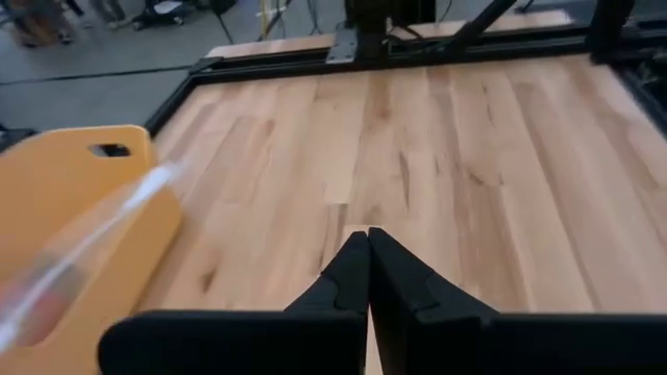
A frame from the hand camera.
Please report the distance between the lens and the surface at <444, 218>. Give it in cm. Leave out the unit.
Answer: 37.0
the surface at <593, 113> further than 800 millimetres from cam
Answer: no
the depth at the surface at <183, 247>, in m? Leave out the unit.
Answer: 0.401
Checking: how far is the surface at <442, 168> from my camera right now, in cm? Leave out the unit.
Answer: 42.2
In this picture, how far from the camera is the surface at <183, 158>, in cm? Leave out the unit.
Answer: 52.8
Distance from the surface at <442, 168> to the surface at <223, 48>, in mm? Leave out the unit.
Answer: 649
